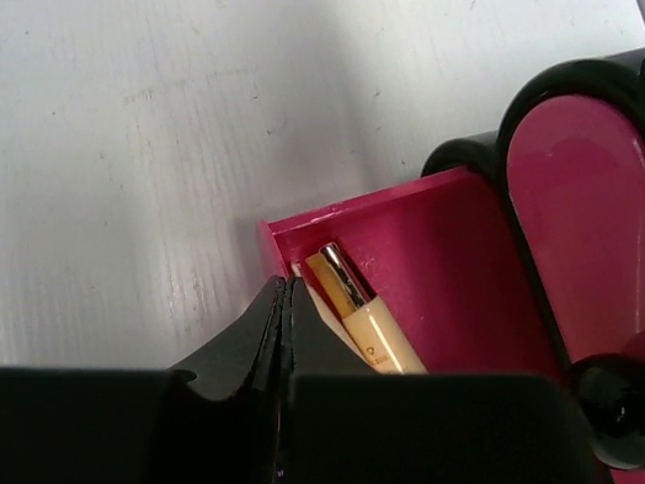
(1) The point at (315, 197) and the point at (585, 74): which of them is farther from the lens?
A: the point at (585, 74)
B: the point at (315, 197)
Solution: B
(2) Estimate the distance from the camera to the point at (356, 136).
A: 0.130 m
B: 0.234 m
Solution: B
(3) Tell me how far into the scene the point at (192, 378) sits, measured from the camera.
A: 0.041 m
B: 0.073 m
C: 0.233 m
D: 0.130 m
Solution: B
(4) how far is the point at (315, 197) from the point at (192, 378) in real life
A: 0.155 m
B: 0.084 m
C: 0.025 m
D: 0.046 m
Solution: A
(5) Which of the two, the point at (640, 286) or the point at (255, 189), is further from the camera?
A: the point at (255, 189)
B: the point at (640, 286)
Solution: A
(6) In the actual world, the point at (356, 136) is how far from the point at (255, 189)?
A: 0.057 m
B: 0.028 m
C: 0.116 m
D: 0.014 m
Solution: A
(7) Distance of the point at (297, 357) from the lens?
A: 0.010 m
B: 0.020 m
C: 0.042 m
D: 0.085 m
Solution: D
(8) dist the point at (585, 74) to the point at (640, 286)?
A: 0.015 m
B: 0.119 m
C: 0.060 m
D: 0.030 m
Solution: C
